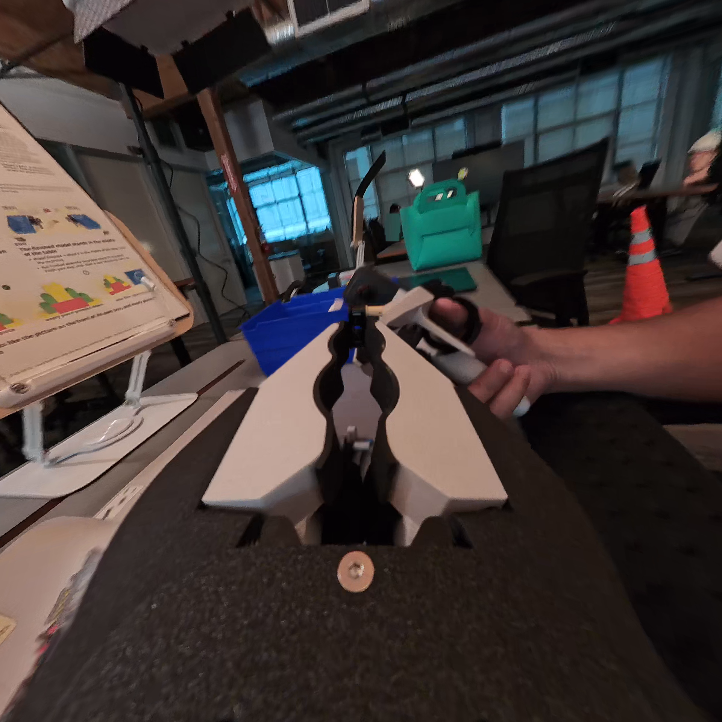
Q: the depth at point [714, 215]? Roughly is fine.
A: 355 cm
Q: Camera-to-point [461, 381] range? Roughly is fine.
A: 24 cm
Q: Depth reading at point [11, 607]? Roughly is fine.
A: 21 cm
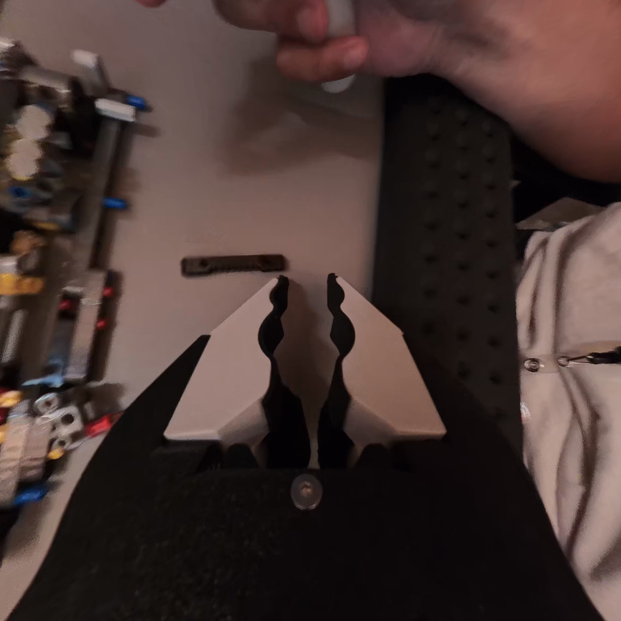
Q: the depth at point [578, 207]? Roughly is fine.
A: 32 cm
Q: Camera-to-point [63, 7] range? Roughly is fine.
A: 15 cm
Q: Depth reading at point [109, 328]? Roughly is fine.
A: 13 cm
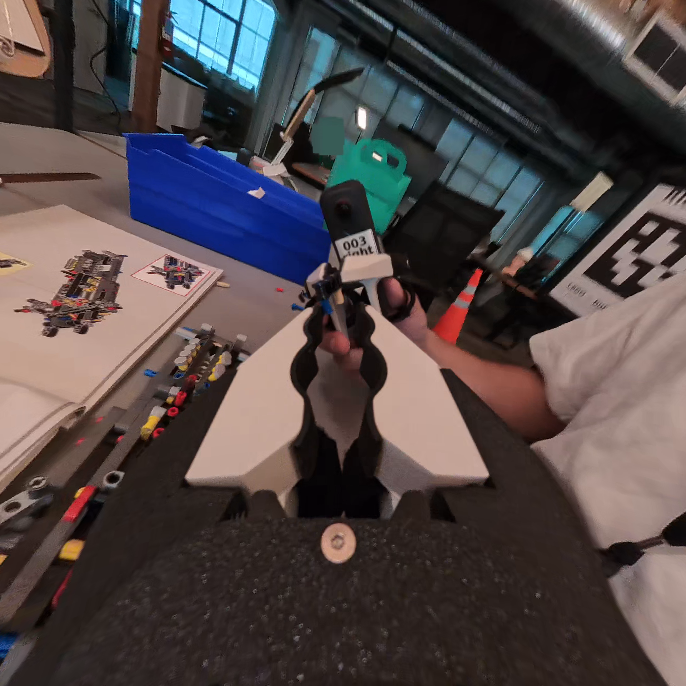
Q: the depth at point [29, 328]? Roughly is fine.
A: 21 cm
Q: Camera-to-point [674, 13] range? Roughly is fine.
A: 274 cm
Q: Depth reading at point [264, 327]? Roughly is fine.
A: 35 cm
